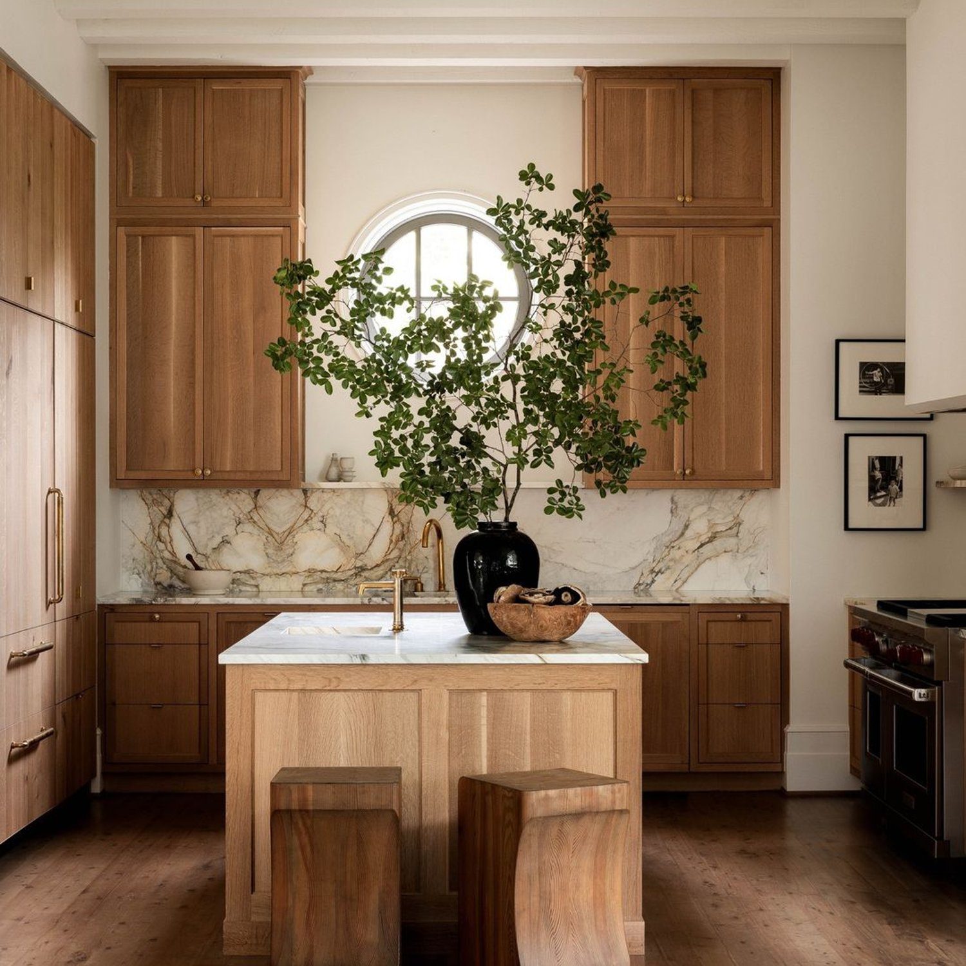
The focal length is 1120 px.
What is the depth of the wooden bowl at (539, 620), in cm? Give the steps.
Edges: (488, 608), (591, 609)
Real span: about 31.5 cm
Apparent span = sqrt((591 - 488)^2 + (609 - 608)^2) = 103 px
Depth = focal length * real span / apparent span = 1120 * 31.5 / 103 = 342.5 cm
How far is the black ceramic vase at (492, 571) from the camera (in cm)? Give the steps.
Edges: (496, 521), (496, 636)
Real span: about 36.5 cm
Apparent span = 636 - 521 = 115 px
Depth = focal length * real span / apparent span = 1120 * 36.5 / 115 = 355.5 cm
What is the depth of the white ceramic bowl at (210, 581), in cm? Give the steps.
Edges: (183, 579), (232, 580)
Real span: about 23.4 cm
Apparent span = sqrt((232 - 183)^2 + (580 - 579)^2) = 49 px
Depth = focal length * real span / apparent span = 1120 * 23.4 / 49 = 534.9 cm
